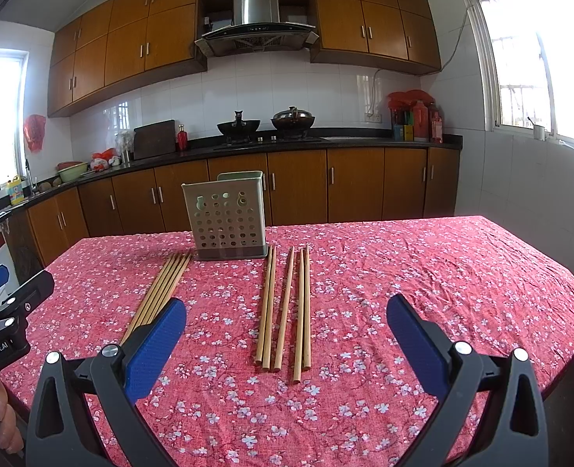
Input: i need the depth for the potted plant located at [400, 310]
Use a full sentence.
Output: This image doesn't seem to have a potted plant in it.
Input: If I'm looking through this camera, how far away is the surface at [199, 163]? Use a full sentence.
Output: The distance between the lens and the surface at [199, 163] is 56.7 inches.
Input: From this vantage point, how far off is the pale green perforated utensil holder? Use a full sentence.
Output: The z-distance from the camera to the pale green perforated utensil holder is 15.9 inches.
